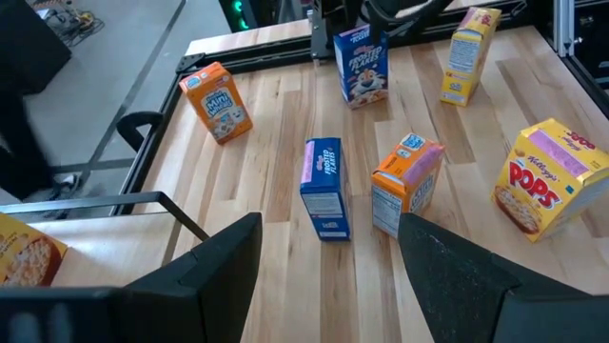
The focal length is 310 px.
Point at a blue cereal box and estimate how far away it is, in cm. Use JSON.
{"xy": [324, 184], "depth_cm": 31.2}
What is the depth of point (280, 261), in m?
0.41
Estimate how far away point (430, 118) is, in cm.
50.0
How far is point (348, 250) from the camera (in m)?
0.40
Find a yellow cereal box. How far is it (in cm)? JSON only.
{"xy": [555, 172], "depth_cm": 28.3}
